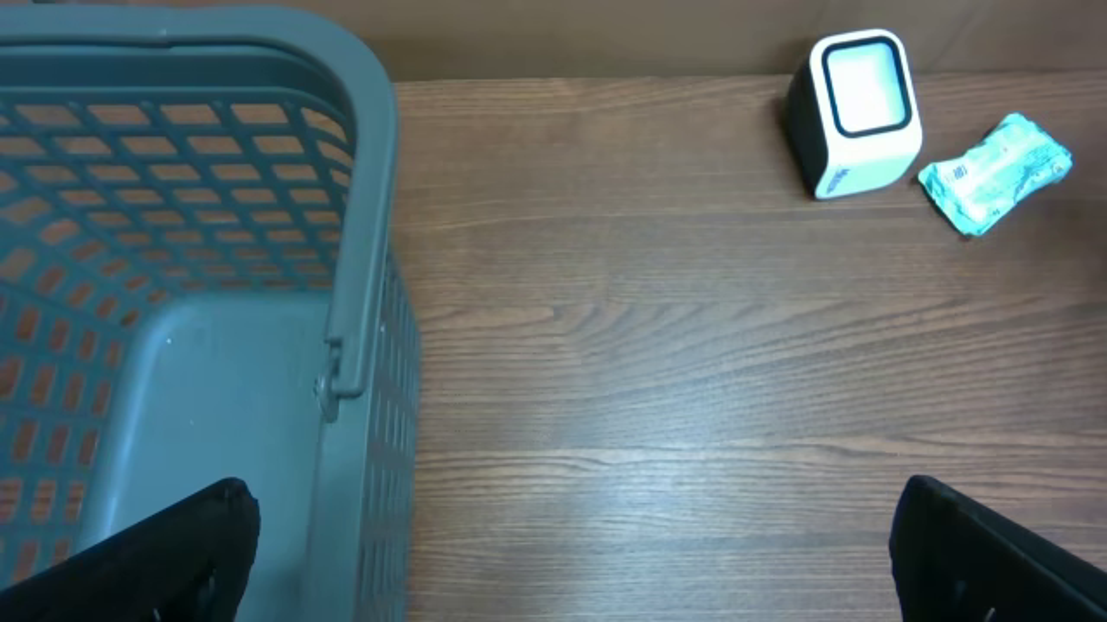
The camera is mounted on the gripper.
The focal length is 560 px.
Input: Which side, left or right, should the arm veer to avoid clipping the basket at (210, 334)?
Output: right
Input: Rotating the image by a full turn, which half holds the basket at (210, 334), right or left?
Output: left
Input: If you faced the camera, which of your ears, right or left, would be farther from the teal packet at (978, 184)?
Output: right
